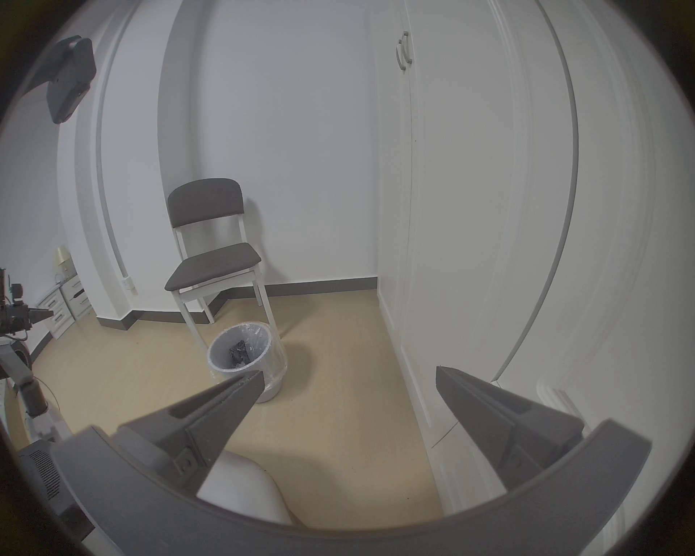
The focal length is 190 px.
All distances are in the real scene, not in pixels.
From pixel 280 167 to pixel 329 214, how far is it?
38.3cm

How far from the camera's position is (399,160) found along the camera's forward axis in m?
0.499

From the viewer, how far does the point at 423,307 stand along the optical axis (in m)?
0.451

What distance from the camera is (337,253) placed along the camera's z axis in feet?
3.810

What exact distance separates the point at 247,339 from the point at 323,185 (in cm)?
84.9

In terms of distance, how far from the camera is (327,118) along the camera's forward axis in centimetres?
79.5

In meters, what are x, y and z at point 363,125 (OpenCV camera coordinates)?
(0.086, -0.821, 0.824)

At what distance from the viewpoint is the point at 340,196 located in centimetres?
100.3

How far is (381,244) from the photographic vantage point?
842mm

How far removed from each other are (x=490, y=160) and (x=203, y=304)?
1304mm

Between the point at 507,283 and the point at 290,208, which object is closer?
the point at 507,283

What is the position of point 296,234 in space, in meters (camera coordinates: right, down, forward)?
(-0.306, -0.267, 1.083)

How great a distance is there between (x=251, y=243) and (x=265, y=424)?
97.1 centimetres

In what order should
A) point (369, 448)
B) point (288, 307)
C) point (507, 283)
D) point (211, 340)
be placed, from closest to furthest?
1. point (507, 283)
2. point (369, 448)
3. point (211, 340)
4. point (288, 307)

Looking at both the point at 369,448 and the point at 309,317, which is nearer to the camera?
the point at 369,448

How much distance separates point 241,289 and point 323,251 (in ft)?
2.116

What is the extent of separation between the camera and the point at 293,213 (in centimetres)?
102.4

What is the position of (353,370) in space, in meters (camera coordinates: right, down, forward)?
(0.022, 0.378, 0.729)

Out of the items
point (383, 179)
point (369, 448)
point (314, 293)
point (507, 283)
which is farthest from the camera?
point (314, 293)

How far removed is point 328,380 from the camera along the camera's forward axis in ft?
2.250

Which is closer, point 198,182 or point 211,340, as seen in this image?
point 198,182

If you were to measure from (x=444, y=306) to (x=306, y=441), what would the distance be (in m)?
0.581

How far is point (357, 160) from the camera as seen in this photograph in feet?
3.008
